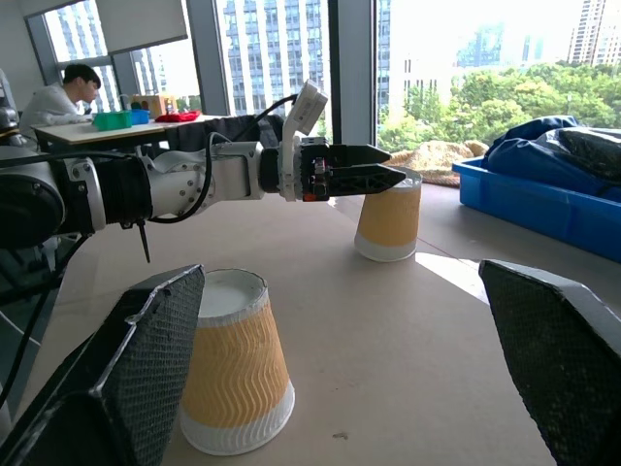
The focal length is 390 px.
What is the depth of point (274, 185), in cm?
39.1
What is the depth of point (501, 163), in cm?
50.8
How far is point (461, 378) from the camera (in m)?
0.250
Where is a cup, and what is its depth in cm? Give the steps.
Pixel: (386, 232)
Endpoints: (362, 211), (418, 217)
Size in pixels = √((418 − 362)² + (217 − 211)²) = 56 px
Actual size ≈ 5.9 cm
Depth = focal length × actual size / size in pixels = 390 × 5.9 / 56 = 41.1 cm
